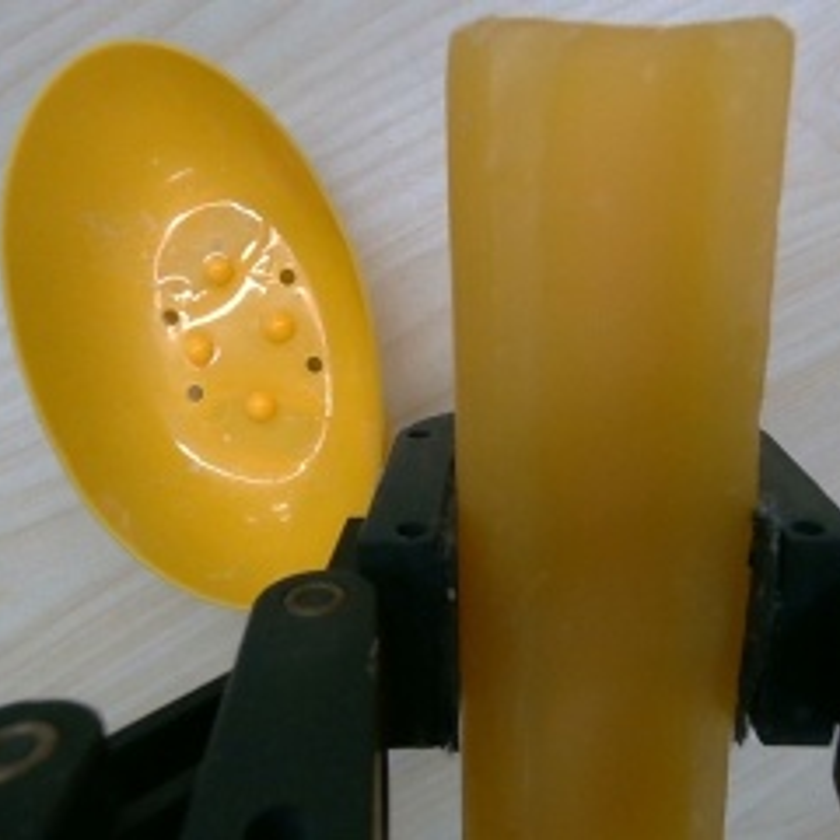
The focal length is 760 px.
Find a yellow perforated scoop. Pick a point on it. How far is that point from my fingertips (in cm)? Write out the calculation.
Where the fingertips would meet: at (579, 470), depth ≈ 11.4 cm
Yellow perforated scoop: at (183, 278), depth ≈ 19.7 cm
Forward = object depth - fingertip depth = 19.7 - 11.4 = 8.3 cm
Right of the fingertips ≈ -9.6 cm
Down from the fingertips ≈ -4.4 cm
Straight-line distance = √(forward² + right² + down²) = √(8.3² + (-9.6)² + (-4.4)²) = 13.4 cm
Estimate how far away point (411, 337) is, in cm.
22.6
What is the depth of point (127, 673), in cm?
22.3
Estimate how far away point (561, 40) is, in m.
0.061
